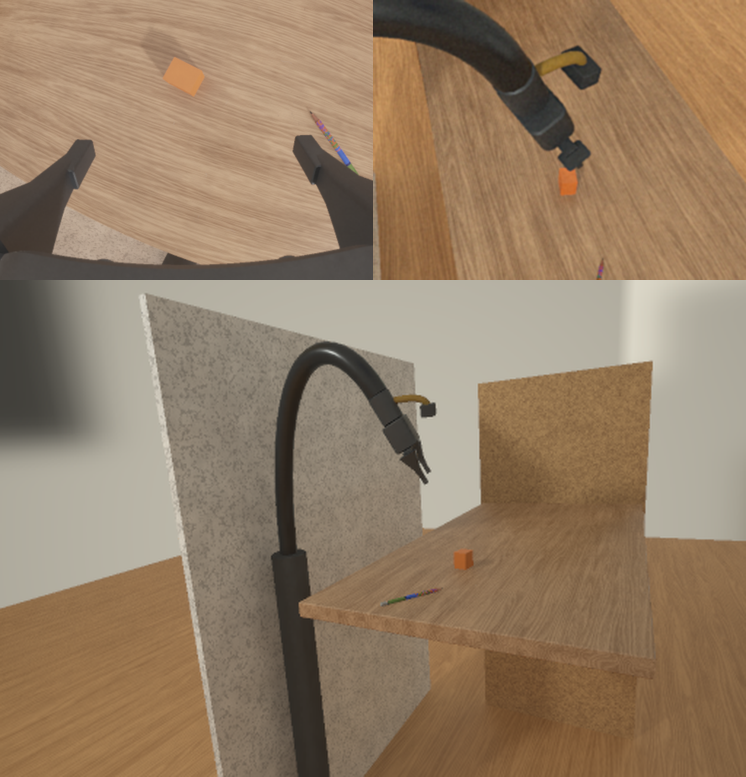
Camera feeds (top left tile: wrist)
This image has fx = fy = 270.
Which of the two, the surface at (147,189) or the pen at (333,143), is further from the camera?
the surface at (147,189)
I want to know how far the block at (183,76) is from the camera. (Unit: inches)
11.3 inches
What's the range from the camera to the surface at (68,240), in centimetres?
73.2 centimetres
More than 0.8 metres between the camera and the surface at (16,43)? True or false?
false
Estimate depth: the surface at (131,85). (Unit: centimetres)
33.4 centimetres
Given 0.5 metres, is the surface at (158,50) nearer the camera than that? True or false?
true
